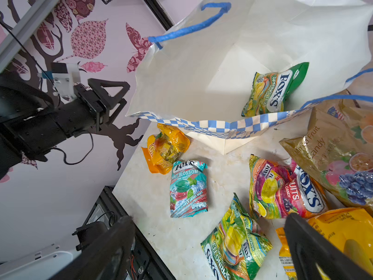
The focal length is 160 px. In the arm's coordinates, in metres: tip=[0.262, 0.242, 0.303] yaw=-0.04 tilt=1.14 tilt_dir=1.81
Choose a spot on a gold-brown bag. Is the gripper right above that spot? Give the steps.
Gold-brown bag: at (369, 164)
Going straight down, the gripper lands at: (277, 236)
Error right in the image ≈ 0.147 m
Error up in the image ≈ 0.078 m
Image right, in the arm's axes = (cos(yaw), sin(yaw)) = (cos(-0.04), sin(-0.04)) = (0.999, -0.040)
Image up, in the arm's axes = (-sin(yaw), cos(yaw)) = (0.040, 0.999)
Move = error right · image right + error up · image up = 0.147 · (0.999, -0.040) + 0.078 · (0.040, 0.999) = (0.150, 0.072) m
Goal = tip + move = (0.262, 0.242) + (0.150, 0.072) = (0.412, 0.314) m
Distance to move = √(0.150² + 0.072²) = 0.166 m
Lined up (within 0.02 m)? 0.166 ≥ 0.02, so no
